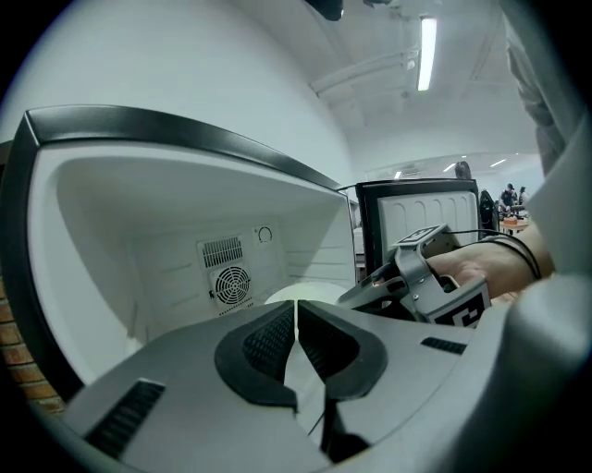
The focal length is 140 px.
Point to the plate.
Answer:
[301,294]

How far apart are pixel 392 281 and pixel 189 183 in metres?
0.217

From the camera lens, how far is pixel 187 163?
0.181ft

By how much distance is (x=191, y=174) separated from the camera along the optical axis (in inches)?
2.57

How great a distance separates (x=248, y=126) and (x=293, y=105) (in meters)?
0.587

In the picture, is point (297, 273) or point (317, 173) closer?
point (317, 173)

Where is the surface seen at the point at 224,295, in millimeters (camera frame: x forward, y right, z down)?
(248, -143, 120)

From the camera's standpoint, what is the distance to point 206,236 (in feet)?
0.779

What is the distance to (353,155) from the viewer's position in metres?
2.527

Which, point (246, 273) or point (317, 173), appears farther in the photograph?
point (246, 273)

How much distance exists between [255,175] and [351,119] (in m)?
3.119

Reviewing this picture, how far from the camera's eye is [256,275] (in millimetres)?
323

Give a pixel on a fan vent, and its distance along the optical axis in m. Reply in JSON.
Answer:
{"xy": [231, 281], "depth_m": 0.266}

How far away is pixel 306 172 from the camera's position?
146 mm

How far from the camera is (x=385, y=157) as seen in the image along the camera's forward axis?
7.433 ft

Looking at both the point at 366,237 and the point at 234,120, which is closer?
the point at 366,237

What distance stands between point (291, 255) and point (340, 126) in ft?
9.278

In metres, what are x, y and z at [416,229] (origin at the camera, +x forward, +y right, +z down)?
(0.265, 0.279, -0.013)

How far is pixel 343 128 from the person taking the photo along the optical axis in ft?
7.646
